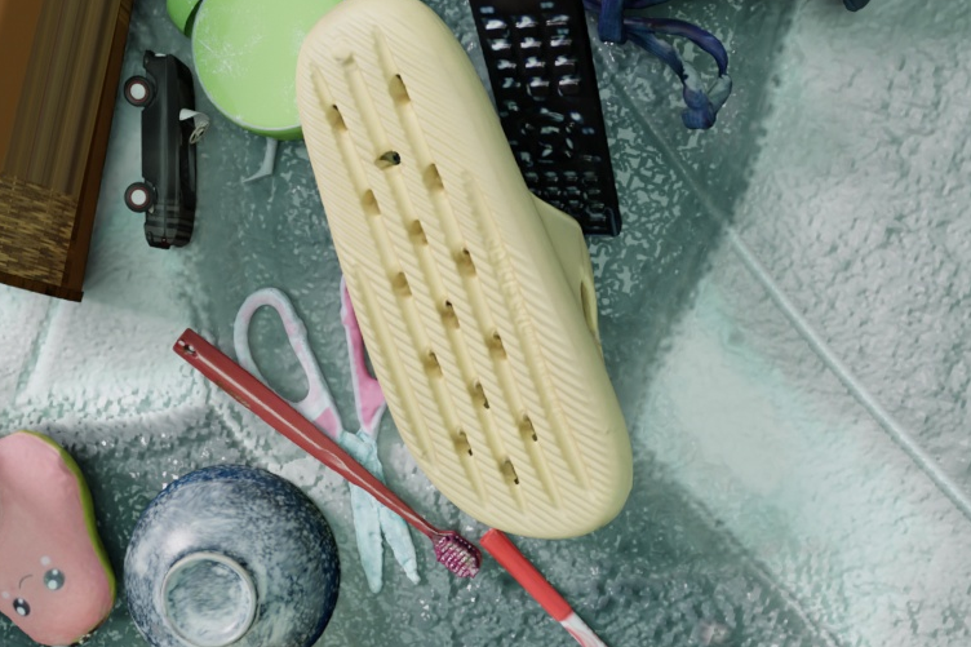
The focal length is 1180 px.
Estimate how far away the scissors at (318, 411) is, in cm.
60.6
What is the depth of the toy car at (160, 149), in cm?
57.8
